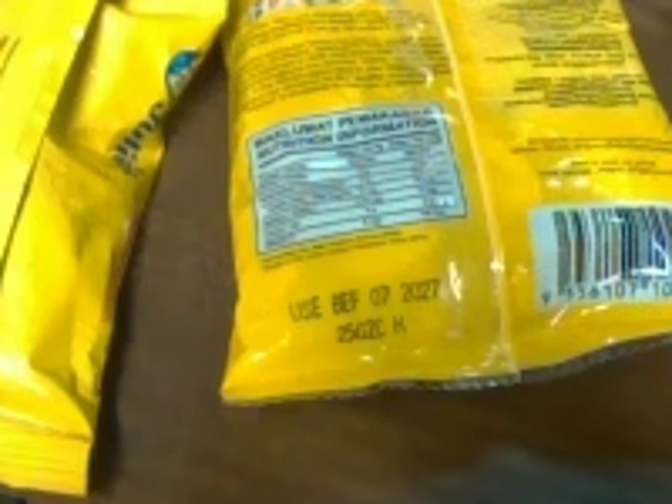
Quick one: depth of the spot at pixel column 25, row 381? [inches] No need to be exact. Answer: About 8 in
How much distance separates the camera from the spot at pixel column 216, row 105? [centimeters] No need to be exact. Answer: About 27 cm
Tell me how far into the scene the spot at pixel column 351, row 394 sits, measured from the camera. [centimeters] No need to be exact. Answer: About 23 cm
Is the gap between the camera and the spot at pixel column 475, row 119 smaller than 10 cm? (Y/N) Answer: N
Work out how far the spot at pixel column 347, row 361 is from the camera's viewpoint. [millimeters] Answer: About 211 mm
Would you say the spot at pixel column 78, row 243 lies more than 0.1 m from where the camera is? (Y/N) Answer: Y
